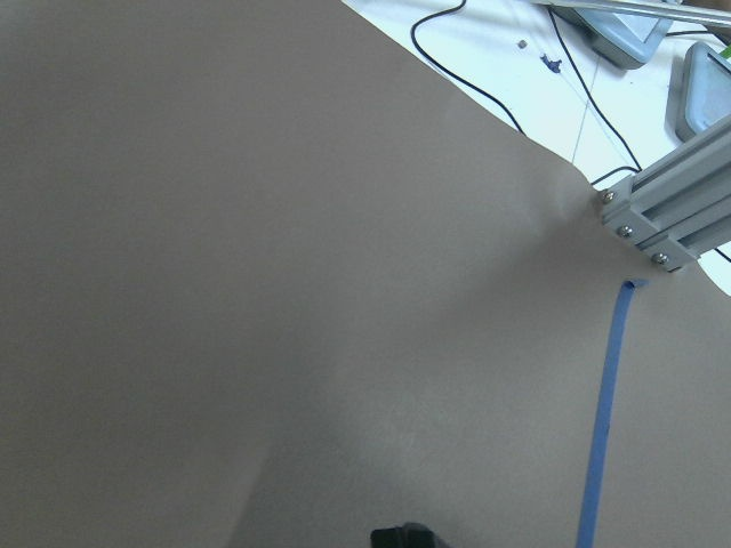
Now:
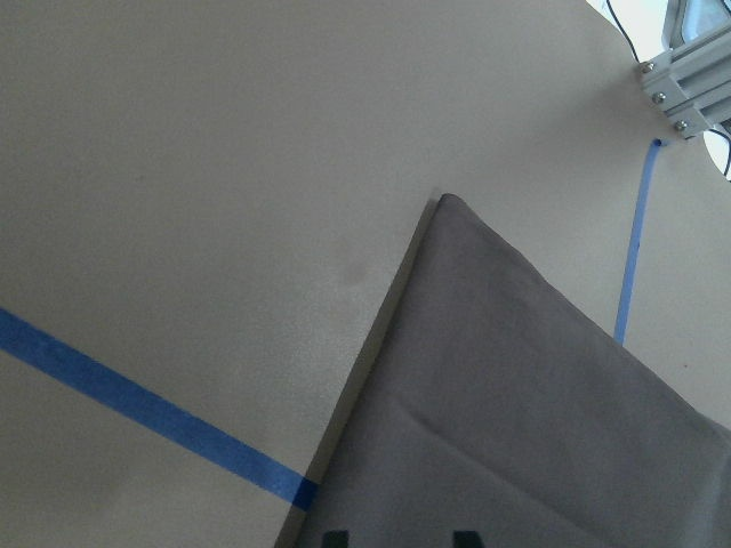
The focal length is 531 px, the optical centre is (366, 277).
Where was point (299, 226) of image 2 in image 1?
[75, 522]
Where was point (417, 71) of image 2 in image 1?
[277, 273]
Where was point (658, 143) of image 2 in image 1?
[630, 285]
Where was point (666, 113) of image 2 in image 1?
[638, 247]
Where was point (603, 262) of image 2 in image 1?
[552, 463]
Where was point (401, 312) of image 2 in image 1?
out of view
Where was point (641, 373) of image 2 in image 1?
out of view
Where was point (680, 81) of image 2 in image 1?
[645, 213]
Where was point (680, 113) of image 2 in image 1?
[654, 246]
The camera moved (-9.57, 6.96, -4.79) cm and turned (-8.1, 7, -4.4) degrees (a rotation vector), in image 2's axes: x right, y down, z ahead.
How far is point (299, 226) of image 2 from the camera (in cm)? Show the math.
In image 1: (75, 522)
Lens distortion: small
With the camera's turn undone = (75, 522) rotated by (8.1, -7, 4.4) degrees = (-14, 426)
Disparity in x = -14 - 299 = -313 px
Pixels from centre = -14 - 366 = -380 px
Depth = (focal length * move right - pixels from centre * move ahead) / disparity = (531 * (-9.57) - (-380) * (-4.79)) / (-313) = (-5081.67 - 1820.2) / (-313) = -6901.87 / (-313) = 22.1 cm
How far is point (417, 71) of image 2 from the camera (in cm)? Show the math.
In image 1: (277, 273)
Lens distortion: small
With the camera's turn undone = (277, 273) rotated by (8.1, -7, 4.4) degrees = (211, 186)
Disparity in x = 211 - 417 = -206 px
Pixels from centre = 211 - 366 = -155 px
Depth = (focal length * move right - pixels from centre * move ahead) / disparity = (531 * (-9.57) - (-155) * (-4.79)) / (-206) = (-5081.67 - 742.45) / (-206) = -5824.12 / (-206) = 28.3 cm
